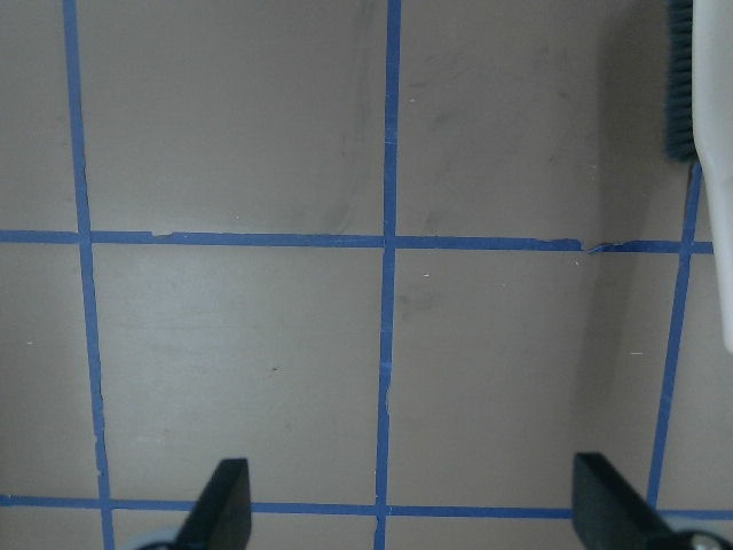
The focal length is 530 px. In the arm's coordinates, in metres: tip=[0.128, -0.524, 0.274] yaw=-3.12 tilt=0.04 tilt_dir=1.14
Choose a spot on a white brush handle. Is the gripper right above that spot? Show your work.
White brush handle: pixel (714, 171)
Going straight down, the gripper lands at: (390, 303)
Offset right in the picture: about 0.220 m
Offset up in the picture: about 0.100 m
Picture right, in the arm's axes = (cos(yaw), sin(yaw)) = (cos(-3.12), sin(-3.12)) = (-1.000, -0.022)
Picture up, in the arm's axes = (-sin(yaw), cos(yaw)) = (0.022, -1.000)
Move = offset right * picture right + offset up * picture up = 0.220 * (-1.000, -0.022) + 0.100 * (0.022, -1.000) = (-0.218, -0.105) m
Target = tip + move = (0.128, -0.524) + (-0.218, -0.105) = (-0.090, -0.629) m
Length of the move = sqrt((-0.218)^2 + (-0.105)^2) = 0.242 m
Lined up (within 0.02 m)? 0.242 >= 0.02, so no
